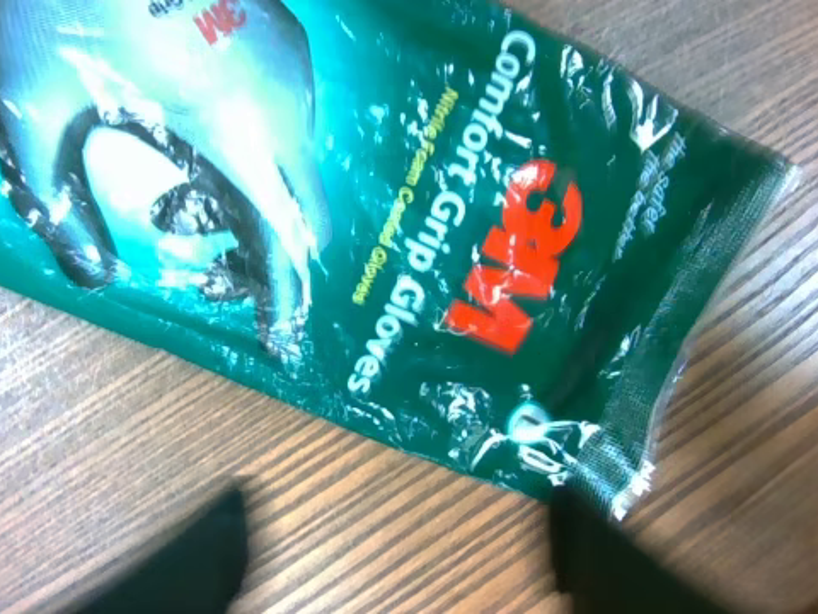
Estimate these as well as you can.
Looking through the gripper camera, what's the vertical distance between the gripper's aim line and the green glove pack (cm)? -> 3.4 up
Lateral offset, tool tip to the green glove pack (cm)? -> 1.1 left
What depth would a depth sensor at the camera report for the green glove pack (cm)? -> 14.7
